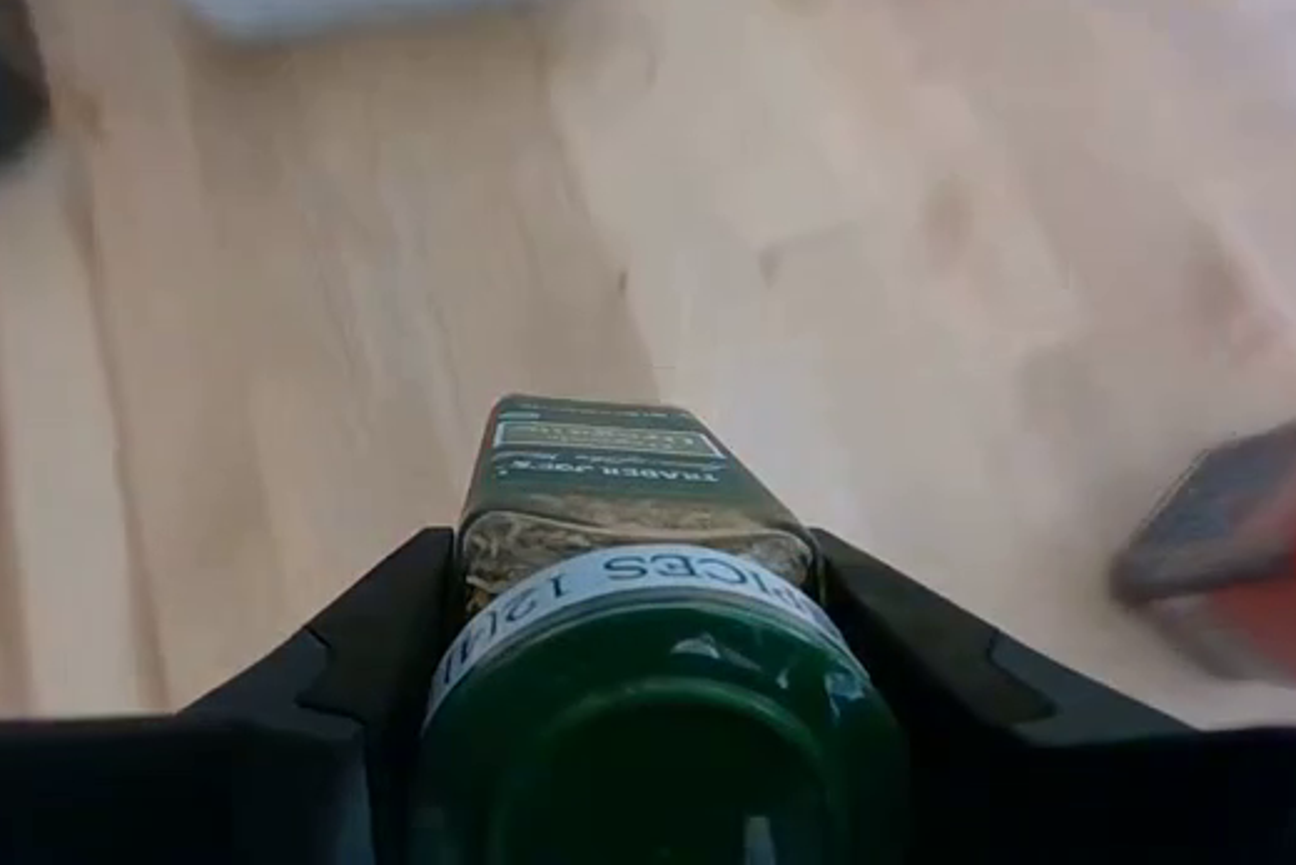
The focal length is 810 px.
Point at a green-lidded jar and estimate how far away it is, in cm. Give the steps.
Location: (659, 729)
Opposite edges: (428, 706), (882, 703)
Apparent size = √((882 - 428)² + (706 - 703)²) = 454 px
Actual size ≈ 3.8 cm
Distance from the camera = focal length × actual size / apparent size = 810 × 3.8 / 454 = 6.8 cm
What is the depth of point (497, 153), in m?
0.305
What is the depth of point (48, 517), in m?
0.291
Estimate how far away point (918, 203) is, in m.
0.277
